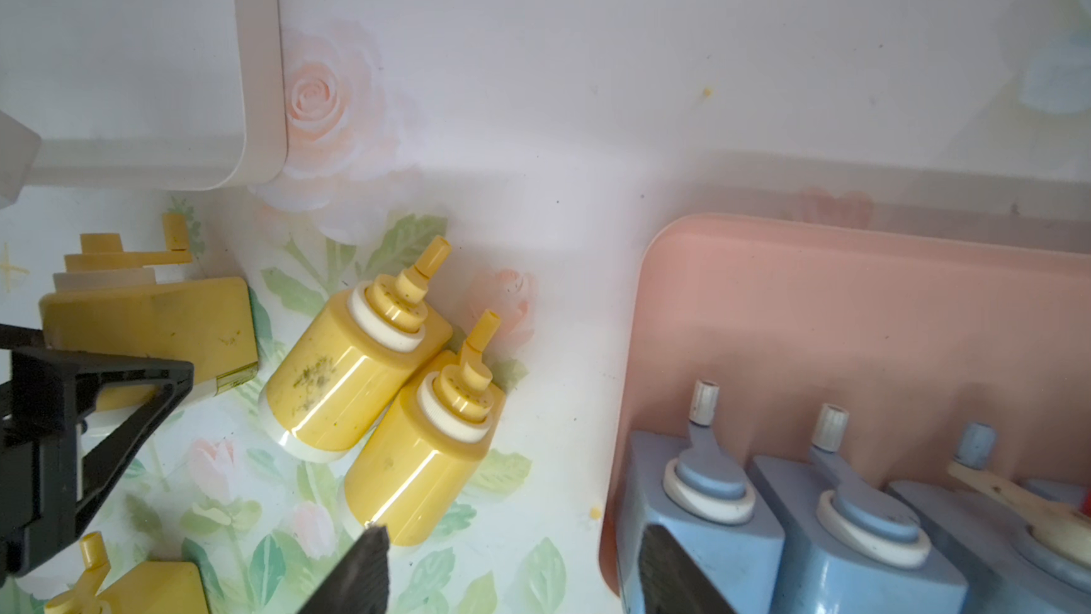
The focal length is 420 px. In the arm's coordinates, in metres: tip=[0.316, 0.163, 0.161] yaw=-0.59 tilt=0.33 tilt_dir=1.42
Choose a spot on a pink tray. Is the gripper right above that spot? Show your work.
Pink tray: pixel (934, 334)
Where the gripper would land: (554, 350)
Error right in the picture ≈ 0.189 m
Error up in the picture ≈ 0.017 m
Picture right, in the arm's axes = (cos(yaw), sin(yaw)) = (cos(-0.59), sin(-0.59)) = (0.831, -0.556)
Picture up, in the arm's axes = (-sin(yaw), cos(yaw)) = (0.556, 0.831)
Move = error right × picture right + error up × picture up = 0.189 × (0.831, -0.556) + 0.017 × (0.556, 0.831) = (0.167, -0.091) m
New position = tip + move = (0.316, 0.163) + (0.167, -0.091) = (0.483, 0.072) m
Distance to move = √(0.167² + (-0.091)²) = 0.190 m
Lined up (within 0.02 m)? 0.190 ≥ 0.02, so no
